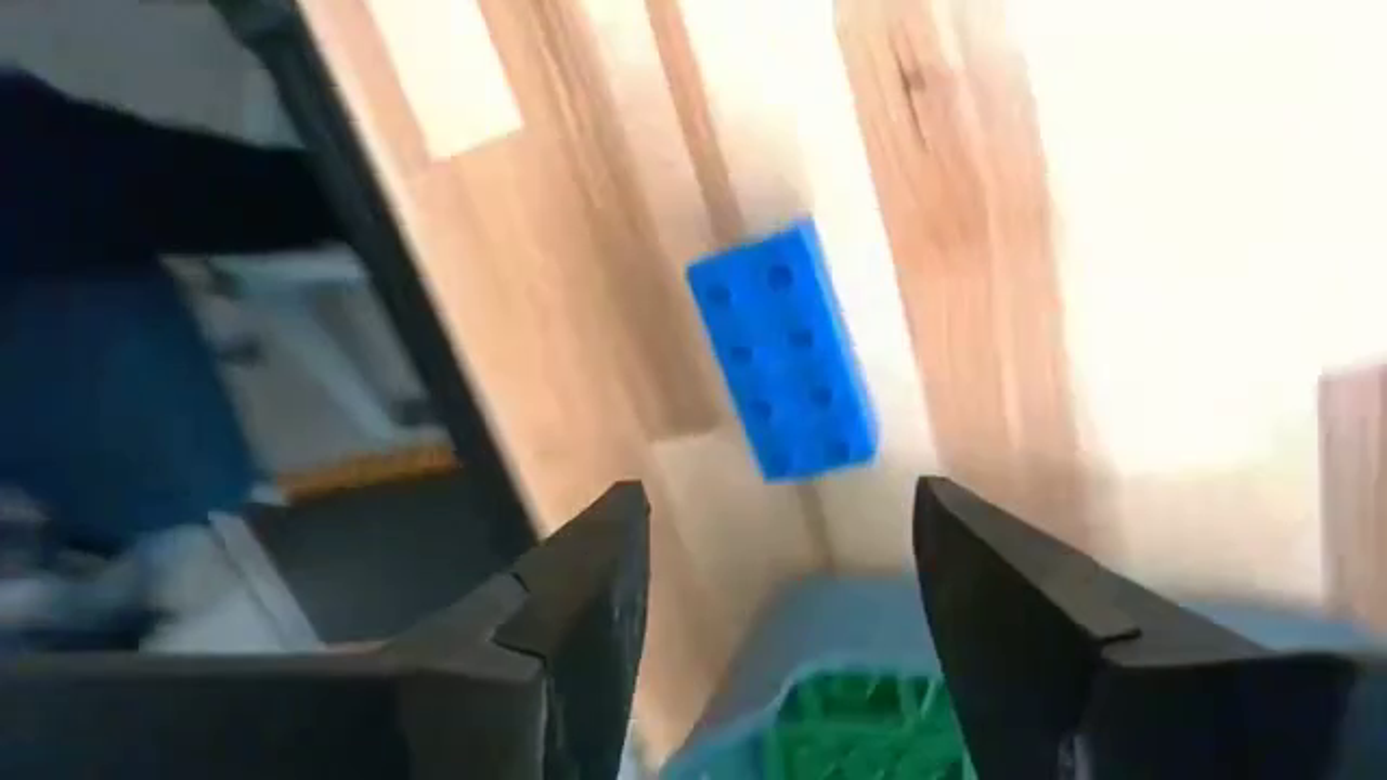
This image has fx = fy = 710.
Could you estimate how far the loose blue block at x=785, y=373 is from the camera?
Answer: The loose blue block at x=785, y=373 sits about 18.6cm away.
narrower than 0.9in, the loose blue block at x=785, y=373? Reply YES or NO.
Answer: NO.
